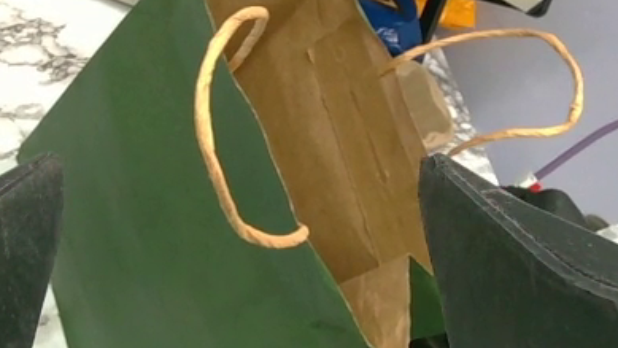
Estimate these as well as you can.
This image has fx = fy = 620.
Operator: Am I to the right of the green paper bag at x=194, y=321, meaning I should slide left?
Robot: Yes.
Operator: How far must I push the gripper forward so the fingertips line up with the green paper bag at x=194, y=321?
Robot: 32mm.
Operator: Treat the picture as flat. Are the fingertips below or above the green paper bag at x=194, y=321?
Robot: Above.
